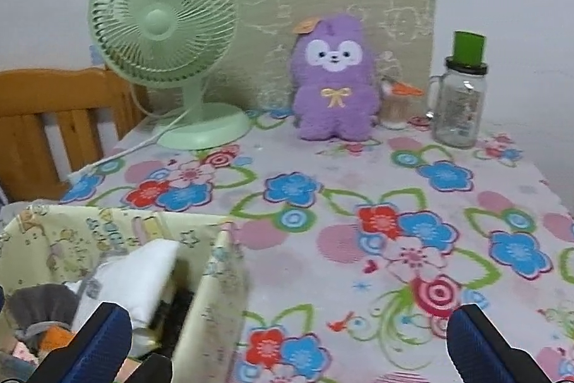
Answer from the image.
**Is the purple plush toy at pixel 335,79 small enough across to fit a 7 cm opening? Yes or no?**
no

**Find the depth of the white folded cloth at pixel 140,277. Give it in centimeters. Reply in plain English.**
That's 23.4 cm.

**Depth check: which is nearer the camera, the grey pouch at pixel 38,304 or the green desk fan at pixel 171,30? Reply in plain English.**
Closer: the grey pouch

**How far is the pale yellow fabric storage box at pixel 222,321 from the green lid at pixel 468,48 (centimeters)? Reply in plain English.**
Somewhere around 52.1 cm.

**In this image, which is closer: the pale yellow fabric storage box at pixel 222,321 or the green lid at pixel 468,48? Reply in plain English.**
Looks like the pale yellow fabric storage box.

